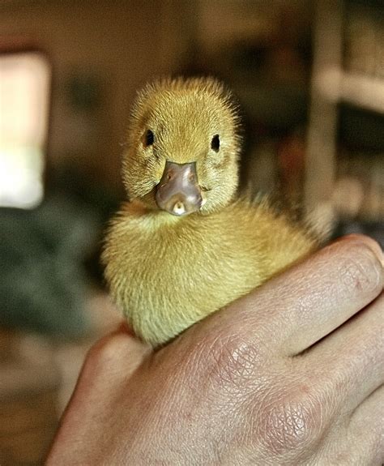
**The duckling at x=189, y=214 width? Round it.**
0.05 m

